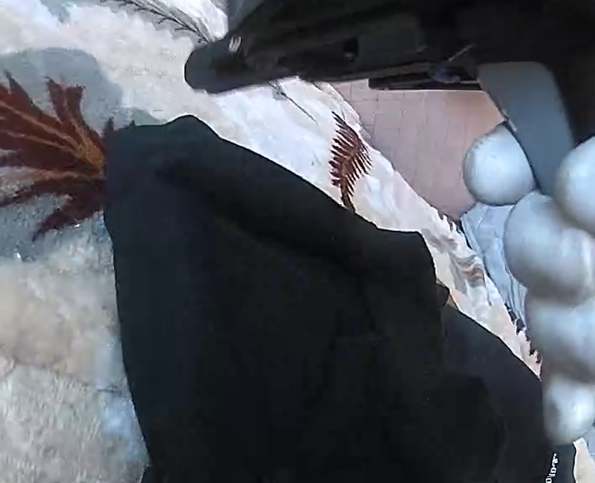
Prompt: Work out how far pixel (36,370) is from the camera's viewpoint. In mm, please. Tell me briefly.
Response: Pixel (36,370) is at a depth of 97 millimetres.

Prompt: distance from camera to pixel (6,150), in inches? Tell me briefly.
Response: The distance from the camera to pixel (6,150) is 5.1 inches.

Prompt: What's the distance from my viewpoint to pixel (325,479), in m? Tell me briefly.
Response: The camera is separated from pixel (325,479) by 0.134 metres.

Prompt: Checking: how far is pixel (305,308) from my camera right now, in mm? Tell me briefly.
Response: The depth of pixel (305,308) is 156 millimetres.

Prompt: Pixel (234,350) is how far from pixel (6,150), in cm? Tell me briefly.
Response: The vector from pixel (6,150) to pixel (234,350) has a length of 8.8 centimetres.

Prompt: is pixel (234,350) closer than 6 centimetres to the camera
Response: no

